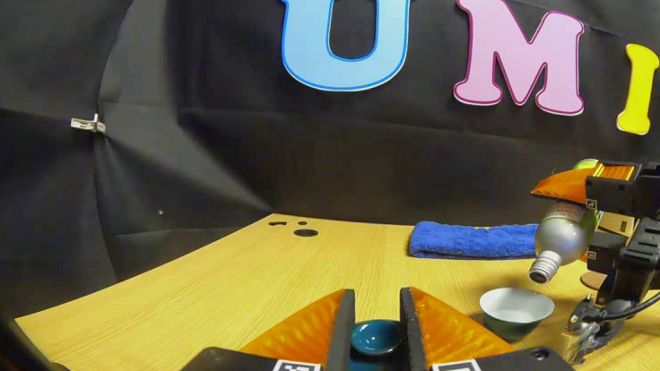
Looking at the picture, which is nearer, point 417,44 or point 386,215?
point 417,44

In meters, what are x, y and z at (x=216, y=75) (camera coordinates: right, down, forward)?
(-0.300, -0.305, 0.645)

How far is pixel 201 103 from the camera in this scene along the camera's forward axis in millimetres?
671

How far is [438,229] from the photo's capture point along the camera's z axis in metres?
0.601

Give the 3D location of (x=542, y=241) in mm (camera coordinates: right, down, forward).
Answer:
(215, 73, 235)

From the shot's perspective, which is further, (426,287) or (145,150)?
(145,150)

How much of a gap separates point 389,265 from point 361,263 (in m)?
0.047

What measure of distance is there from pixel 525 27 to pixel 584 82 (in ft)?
0.779

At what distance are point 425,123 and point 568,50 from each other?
0.469m

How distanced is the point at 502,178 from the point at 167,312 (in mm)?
727

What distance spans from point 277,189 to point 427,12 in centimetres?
62.8

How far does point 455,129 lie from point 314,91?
0.343 metres

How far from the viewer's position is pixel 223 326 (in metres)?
0.255

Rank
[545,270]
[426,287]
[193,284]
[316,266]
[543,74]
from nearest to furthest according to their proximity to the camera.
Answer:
[545,270] < [193,284] < [426,287] < [316,266] < [543,74]

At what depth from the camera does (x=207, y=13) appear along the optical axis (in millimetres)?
596

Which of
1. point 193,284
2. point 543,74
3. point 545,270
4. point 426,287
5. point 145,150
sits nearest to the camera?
point 545,270

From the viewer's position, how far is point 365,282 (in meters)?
0.397

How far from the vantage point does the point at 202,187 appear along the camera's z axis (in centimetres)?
73.3

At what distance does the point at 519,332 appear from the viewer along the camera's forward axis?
0.202m

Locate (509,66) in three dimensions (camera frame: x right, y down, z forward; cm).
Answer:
(41.4, -31.5, 52.3)

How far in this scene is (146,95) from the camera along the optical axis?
59.2cm

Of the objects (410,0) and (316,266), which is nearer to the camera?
(316,266)

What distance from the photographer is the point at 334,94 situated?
62.2 centimetres
